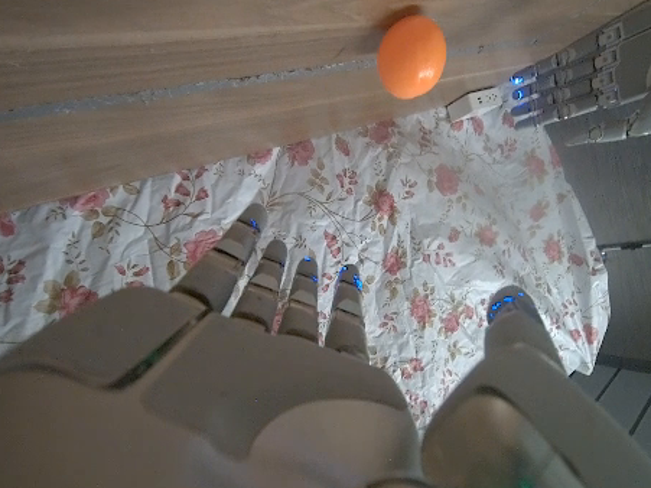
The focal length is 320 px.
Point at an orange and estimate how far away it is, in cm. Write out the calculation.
Pixel: (412, 48)
Opposite edges: (377, 57), (445, 57)
Size in the image = 445 - 377 = 68 px
True size: about 7.2 cm
Depth = focal length * true size / size in the image = 320 * 7.2 / 68 = 33.9 cm
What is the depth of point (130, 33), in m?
0.223
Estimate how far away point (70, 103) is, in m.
0.266
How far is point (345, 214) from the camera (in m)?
0.672
